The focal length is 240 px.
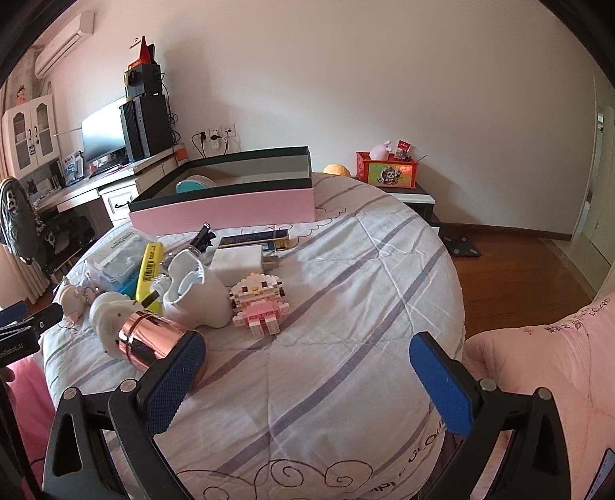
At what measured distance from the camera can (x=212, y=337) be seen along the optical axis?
17.0cm

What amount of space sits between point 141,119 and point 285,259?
1322 millimetres

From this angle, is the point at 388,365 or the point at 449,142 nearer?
the point at 388,365

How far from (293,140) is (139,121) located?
916 millimetres

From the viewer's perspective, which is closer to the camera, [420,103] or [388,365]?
[388,365]

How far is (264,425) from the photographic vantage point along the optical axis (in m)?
0.113

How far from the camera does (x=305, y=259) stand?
0.248 metres

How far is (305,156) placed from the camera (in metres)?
0.491

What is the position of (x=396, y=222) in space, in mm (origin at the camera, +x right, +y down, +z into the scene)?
(115, -36, 302)

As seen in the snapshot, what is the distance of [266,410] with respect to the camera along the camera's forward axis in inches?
4.76

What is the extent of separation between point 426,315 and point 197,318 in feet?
0.580

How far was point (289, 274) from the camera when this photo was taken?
230 mm

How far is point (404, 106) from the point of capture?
1.223m

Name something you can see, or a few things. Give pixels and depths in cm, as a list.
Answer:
- red box [390, 172]: 125.5 cm
- pink open box [231, 207]: 30.4 cm
- white charger [241, 265]: 21.9 cm
- white holder [195, 291]: 15.2 cm
- rose-gold cap [152, 342]: 12.1 cm

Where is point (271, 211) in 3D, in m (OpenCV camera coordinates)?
(-0.046, -0.049, 0.309)

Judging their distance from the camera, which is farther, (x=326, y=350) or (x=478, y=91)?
(x=478, y=91)

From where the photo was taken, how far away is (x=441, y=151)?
1.355 m

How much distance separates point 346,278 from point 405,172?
124.2 cm
